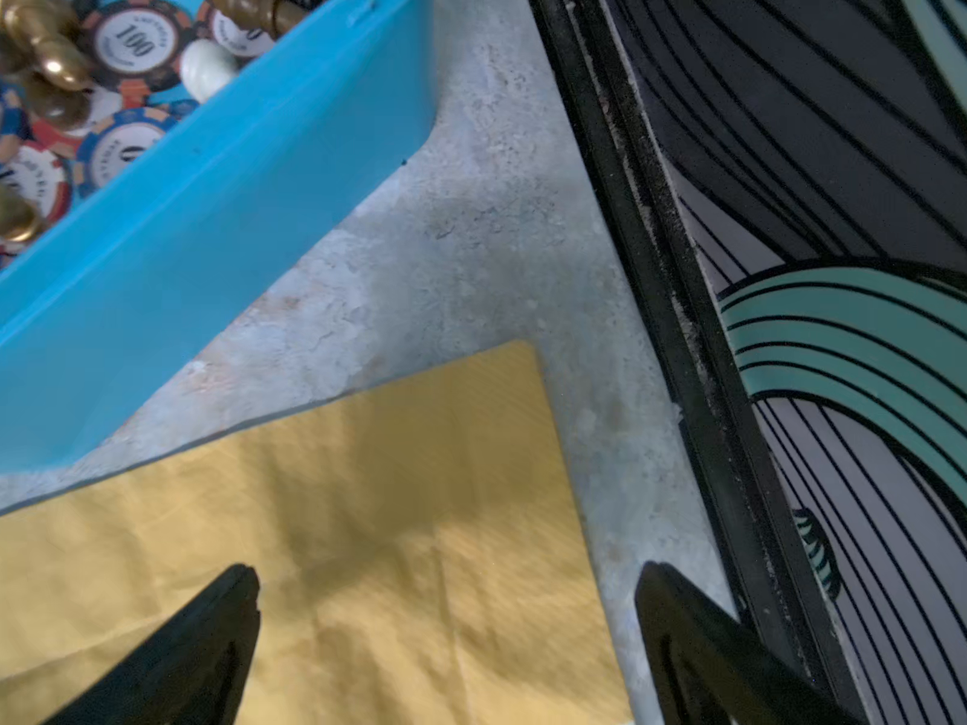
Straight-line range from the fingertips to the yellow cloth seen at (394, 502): 4 cm.
